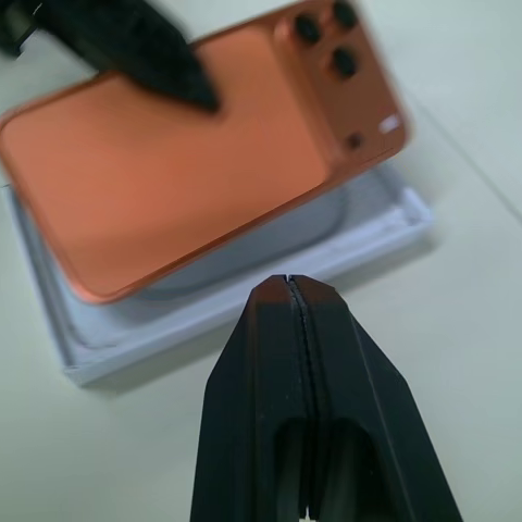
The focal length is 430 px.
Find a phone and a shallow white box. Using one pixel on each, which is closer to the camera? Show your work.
Phone: at (97, 190), depth ≈ 15.9 cm
Shallow white box: at (372, 216), depth ≈ 23.4 cm
Comparison: 15.9 < 23.4
Closer: phone
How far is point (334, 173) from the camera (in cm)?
18.6
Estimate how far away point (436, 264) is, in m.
0.224
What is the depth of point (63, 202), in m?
0.156
